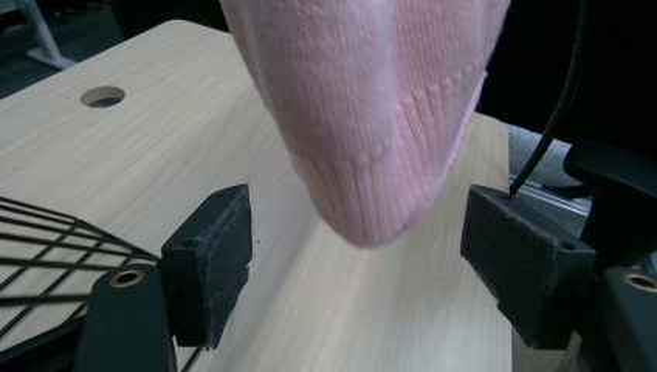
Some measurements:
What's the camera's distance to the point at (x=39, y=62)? Roughly 1.698 m
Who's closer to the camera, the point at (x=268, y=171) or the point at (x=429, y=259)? The point at (x=429, y=259)
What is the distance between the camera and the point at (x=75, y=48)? Roughly 1.833 m
